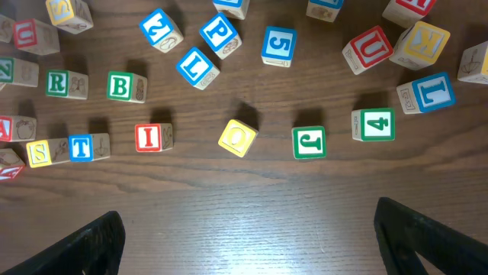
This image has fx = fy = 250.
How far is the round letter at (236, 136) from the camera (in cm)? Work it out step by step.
Real size ≈ 1.9 cm
Opposite edges: (236, 127), (236, 147)
Apparent size = 147 - 127 = 20 px
Distance = focal length · real size / apparent size = 250 · 1.9 / 20 = 23.8 cm
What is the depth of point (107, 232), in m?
0.085
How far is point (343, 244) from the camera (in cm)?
26.8
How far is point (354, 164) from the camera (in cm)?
26.3
